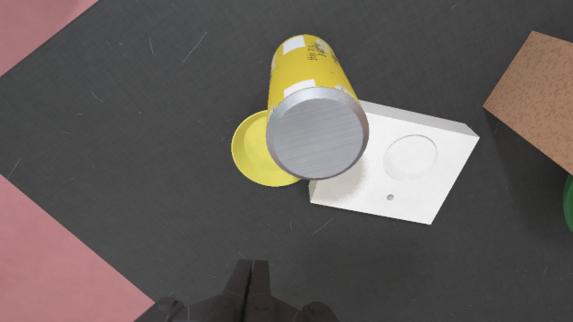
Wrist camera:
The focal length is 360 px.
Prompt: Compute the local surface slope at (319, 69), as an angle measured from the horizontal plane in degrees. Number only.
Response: 90

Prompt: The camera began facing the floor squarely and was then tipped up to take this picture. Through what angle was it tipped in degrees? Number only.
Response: 30

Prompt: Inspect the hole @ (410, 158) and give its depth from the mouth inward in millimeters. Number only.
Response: 5

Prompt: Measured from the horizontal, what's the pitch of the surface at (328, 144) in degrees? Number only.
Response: 0

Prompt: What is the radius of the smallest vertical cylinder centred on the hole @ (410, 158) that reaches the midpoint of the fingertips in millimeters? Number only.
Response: 129

